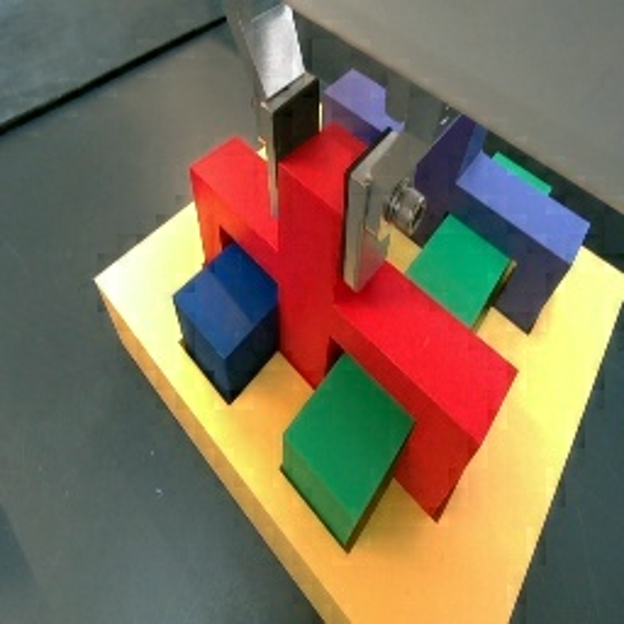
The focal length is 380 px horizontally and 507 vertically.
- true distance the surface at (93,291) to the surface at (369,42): 26 cm.
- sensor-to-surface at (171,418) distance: 23 cm.
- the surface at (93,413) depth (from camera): 23 cm.
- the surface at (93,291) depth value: 27 cm.
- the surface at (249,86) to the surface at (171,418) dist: 29 cm.
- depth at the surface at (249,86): 41 cm.
